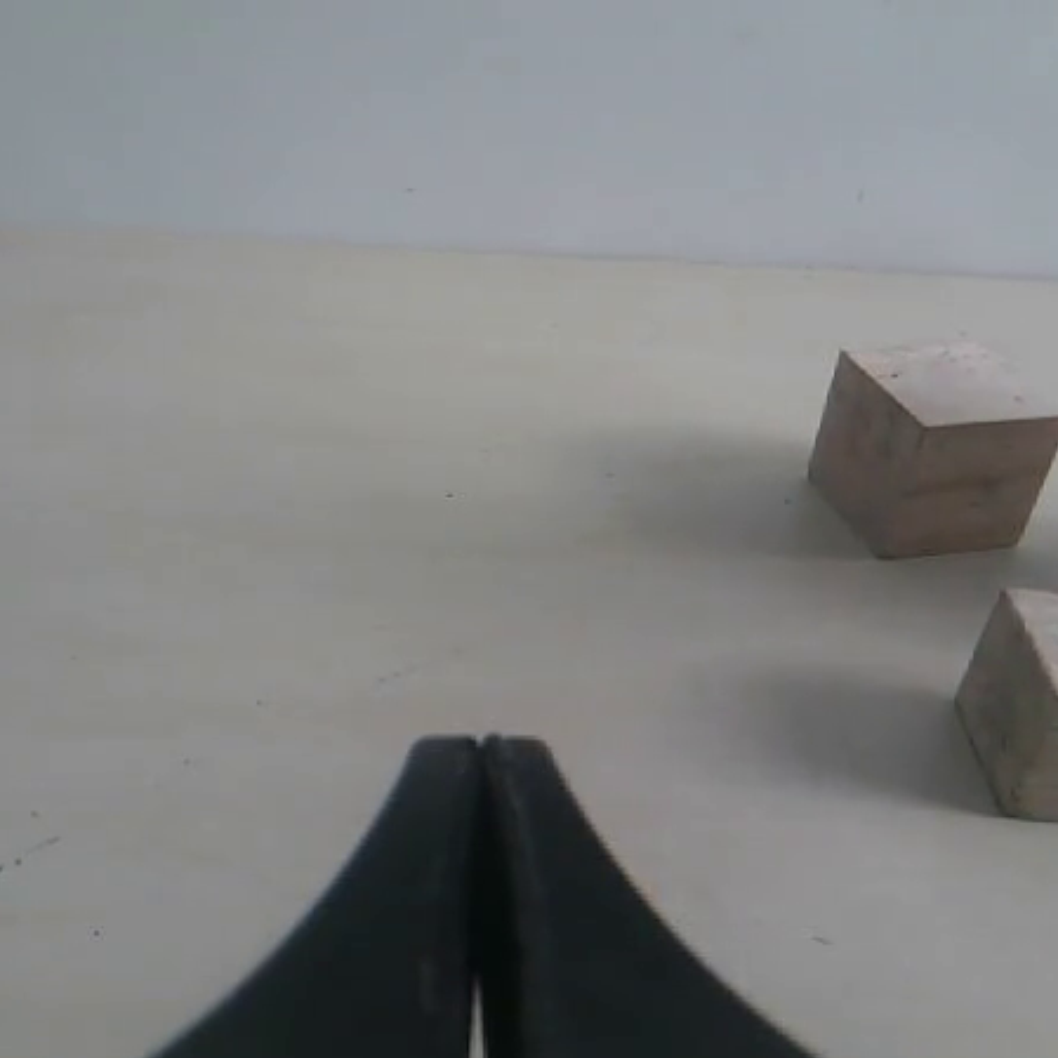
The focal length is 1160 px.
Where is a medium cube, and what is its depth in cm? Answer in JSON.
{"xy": [936, 448], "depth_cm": 41.0}
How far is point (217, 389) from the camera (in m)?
0.530
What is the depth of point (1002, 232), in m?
0.664
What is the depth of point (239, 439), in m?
0.494
